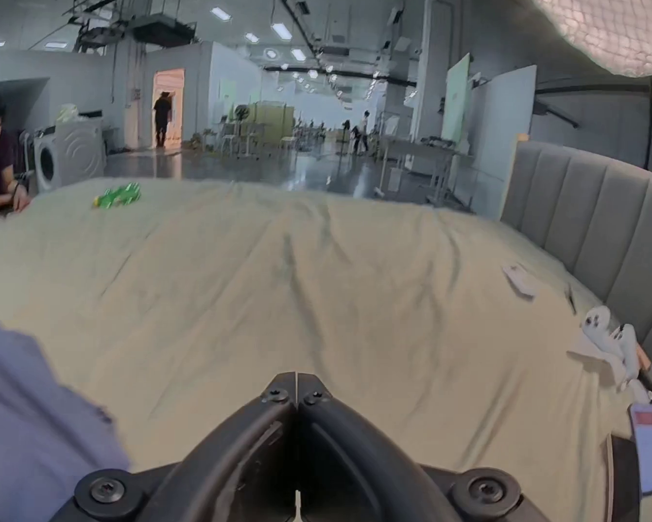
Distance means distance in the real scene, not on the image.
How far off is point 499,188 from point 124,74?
8.339m

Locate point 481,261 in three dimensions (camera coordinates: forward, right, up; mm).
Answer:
(614, 382, -3)

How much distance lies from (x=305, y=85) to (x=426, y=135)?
3434mm

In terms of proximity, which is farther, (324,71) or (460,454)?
(324,71)

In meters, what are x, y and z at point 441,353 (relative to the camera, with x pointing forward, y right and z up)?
(0.331, 0.153, -0.120)

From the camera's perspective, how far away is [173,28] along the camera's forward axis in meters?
4.364

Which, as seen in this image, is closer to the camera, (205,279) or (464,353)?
(464,353)

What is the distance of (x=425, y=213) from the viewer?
0.938 m

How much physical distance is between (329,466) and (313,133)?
715.0 centimetres

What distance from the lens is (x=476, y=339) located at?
360mm

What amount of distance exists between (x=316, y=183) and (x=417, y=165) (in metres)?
2.765

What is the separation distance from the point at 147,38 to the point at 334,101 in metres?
5.161

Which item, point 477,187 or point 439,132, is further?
point 439,132

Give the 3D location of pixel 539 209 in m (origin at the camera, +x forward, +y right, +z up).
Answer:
(0.770, 0.746, 0.173)

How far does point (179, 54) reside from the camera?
5.194 m

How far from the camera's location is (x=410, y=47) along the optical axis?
551.7 centimetres

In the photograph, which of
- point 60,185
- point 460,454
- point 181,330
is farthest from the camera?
point 60,185

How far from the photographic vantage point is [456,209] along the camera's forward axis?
3.336 metres

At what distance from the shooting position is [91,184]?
3.010 feet

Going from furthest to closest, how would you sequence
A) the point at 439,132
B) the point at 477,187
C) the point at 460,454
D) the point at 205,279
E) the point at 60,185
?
the point at 439,132, the point at 477,187, the point at 60,185, the point at 205,279, the point at 460,454

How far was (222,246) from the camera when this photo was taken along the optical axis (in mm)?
513

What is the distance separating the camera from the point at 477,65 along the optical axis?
16.543 ft
